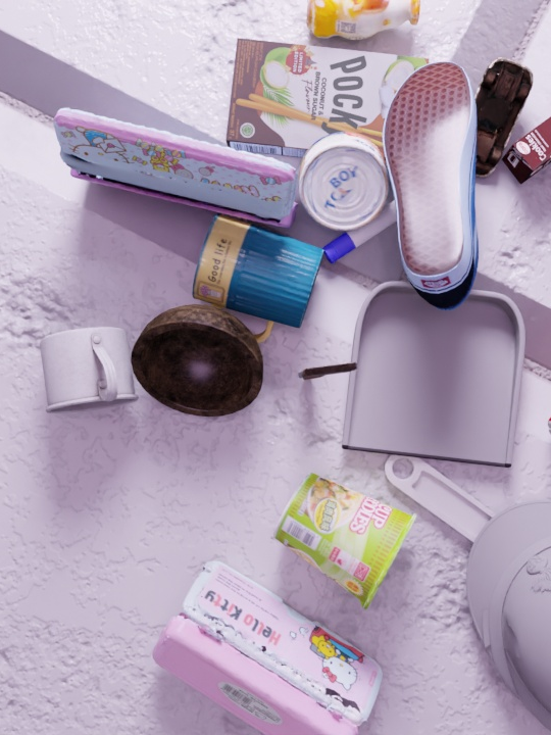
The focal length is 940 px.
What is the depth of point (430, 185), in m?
0.824
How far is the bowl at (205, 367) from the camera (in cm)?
87.1
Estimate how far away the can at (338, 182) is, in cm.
88.4
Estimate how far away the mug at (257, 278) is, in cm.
88.6
